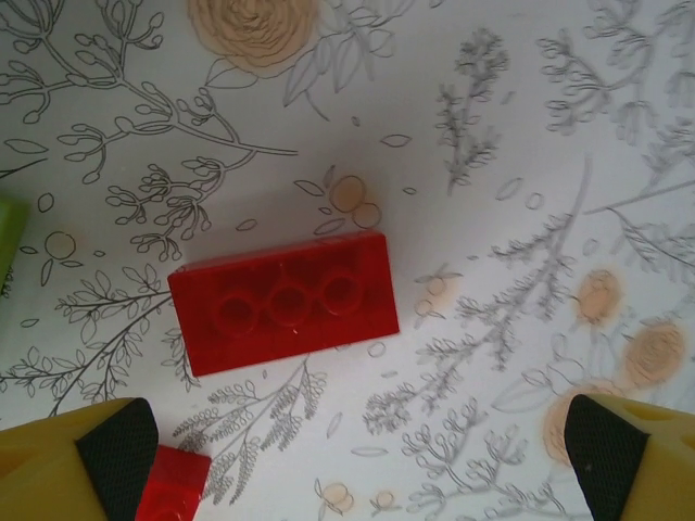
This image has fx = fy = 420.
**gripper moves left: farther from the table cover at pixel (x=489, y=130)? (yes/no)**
Yes.

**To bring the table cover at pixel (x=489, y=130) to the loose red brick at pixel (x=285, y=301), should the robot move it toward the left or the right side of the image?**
Left.

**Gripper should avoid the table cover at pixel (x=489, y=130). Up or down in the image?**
Down.

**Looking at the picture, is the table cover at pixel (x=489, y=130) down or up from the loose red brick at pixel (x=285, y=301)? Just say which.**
Up.

